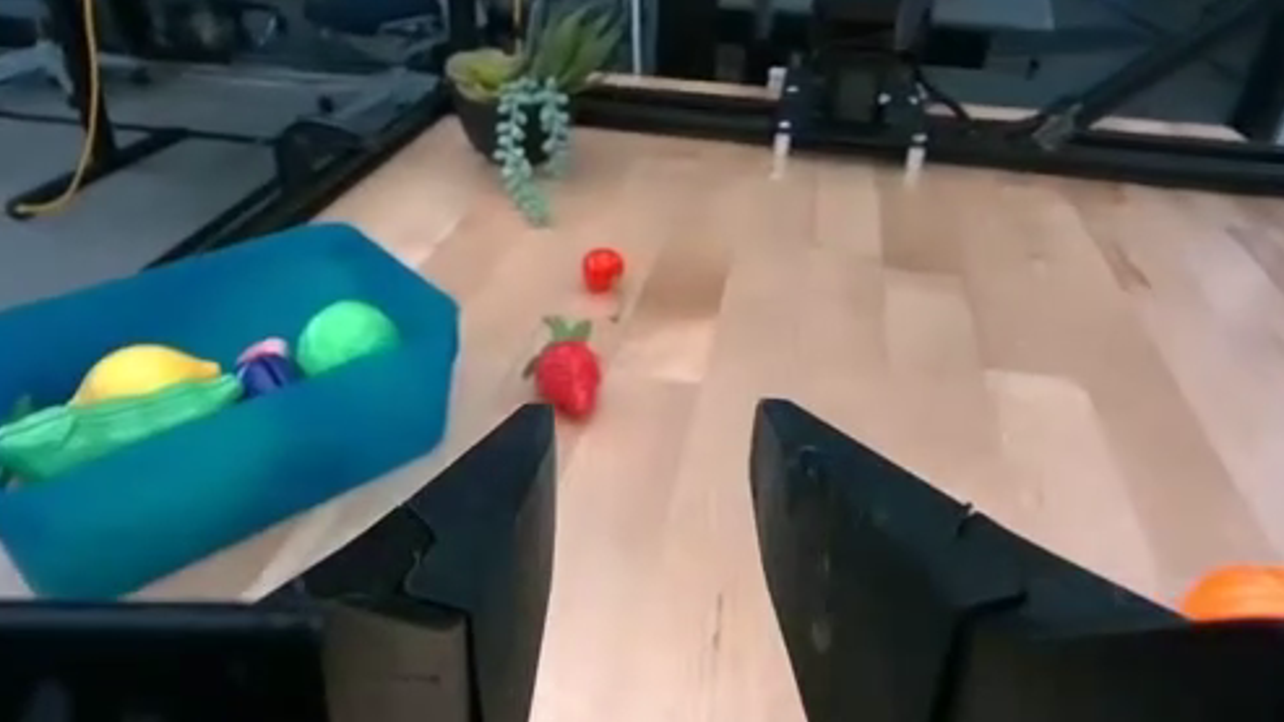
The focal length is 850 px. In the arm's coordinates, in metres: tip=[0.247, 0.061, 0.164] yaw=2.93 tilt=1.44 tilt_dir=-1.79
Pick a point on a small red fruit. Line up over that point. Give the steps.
Small red fruit: at (602, 269)
Spot straight below the gripper: below the picture
Gap right in the picture ≈ 0.018 m
Gap up in the picture ≈ 0.356 m
Picture right, in the arm's axes = (cos(yaw), sin(yaw)) = (cos(2.93), sin(2.93)) = (-0.978, 0.210)
Picture up, in the arm's axes = (-sin(yaw), cos(yaw)) = (-0.210, -0.978)
Move = gap right * picture right + gap up * picture up = 0.018 * (-0.978, 0.210) + 0.356 * (-0.210, -0.978) = (-0.092, -0.344) m
Target = tip + move = (0.247, 0.061) + (-0.092, -0.344) = (0.155, -0.283) m
Distance to move = sqrt((-0.092)^2 + (-0.344)^2) = 0.356 m
Lined up to begin with (within 0.02 m)? 0.356 >= 0.02, so no
